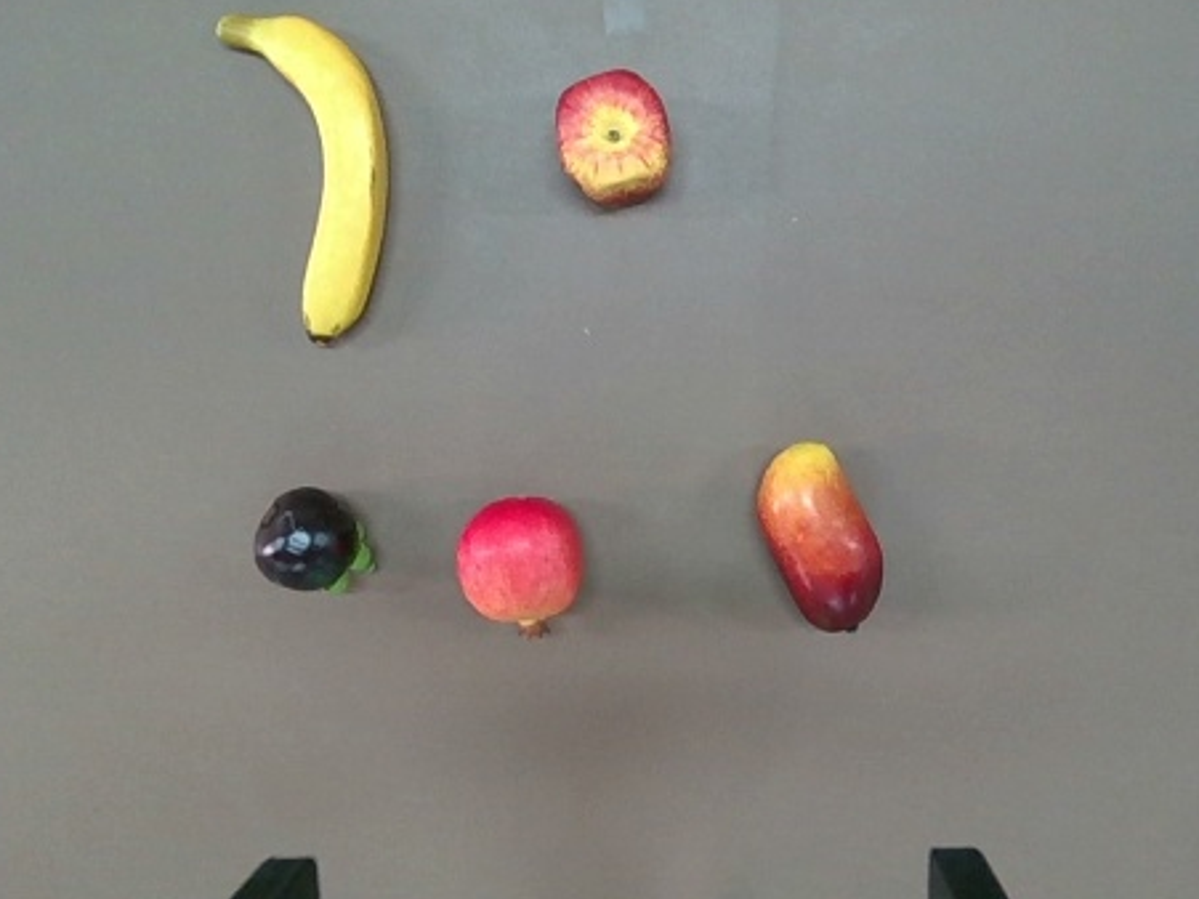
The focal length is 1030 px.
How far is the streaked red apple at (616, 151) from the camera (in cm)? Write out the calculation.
Physical size ≈ 7.1 cm
Edges: (601, 72), (627, 202)
Apparent size = √((627 − 601)² + (202 − 72)²) = 133 px
Distance = focal length × physical size / apparent size = 1030 × 7.1 / 133 = 55.0 cm
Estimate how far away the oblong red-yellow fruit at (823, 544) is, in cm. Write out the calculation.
Physical size ≈ 11.6 cm
Edges: (781, 452), (860, 624)
Apparent size = √((860 − 781)² + (624 − 452)²) = 189 px
Distance = focal length × physical size / apparent size = 1030 × 11.6 / 189 = 63.2 cm
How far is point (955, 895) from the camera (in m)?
0.142
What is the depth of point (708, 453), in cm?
66.6
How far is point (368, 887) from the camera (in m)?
0.718
